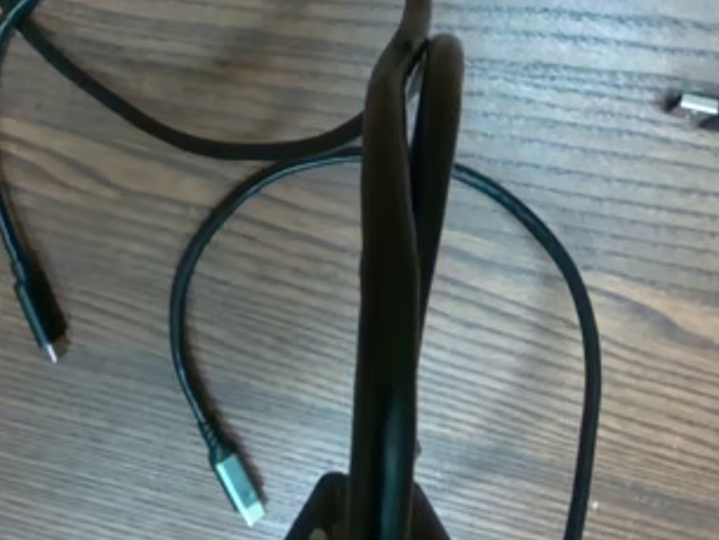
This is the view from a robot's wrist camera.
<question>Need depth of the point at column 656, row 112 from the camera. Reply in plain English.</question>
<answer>From the look of it, the point at column 656, row 112 is 24 centimeters from the camera.</answer>
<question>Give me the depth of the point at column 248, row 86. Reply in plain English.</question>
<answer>From the look of it, the point at column 248, row 86 is 24 centimeters from the camera.</answer>
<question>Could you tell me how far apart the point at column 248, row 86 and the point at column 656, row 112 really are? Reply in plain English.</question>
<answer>A straight line from the point at column 248, row 86 to the point at column 656, row 112 would be 13 centimeters long.</answer>
